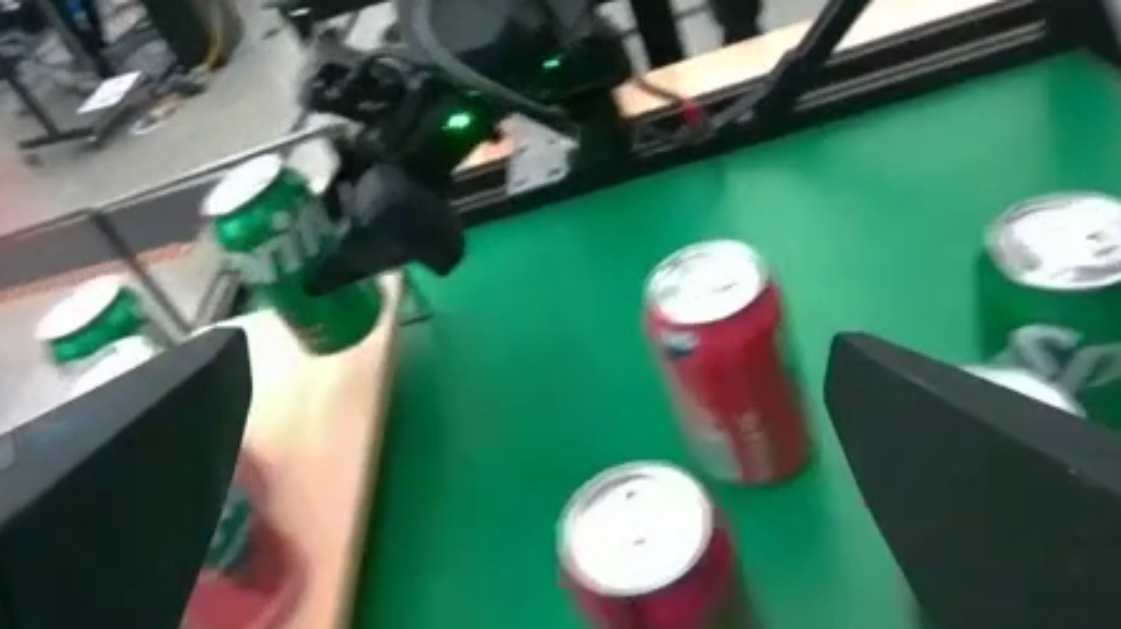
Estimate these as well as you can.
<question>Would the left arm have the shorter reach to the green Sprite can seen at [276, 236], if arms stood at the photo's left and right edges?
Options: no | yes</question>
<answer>yes</answer>
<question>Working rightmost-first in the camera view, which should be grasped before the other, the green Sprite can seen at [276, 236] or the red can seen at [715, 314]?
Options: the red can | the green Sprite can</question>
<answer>the red can</answer>
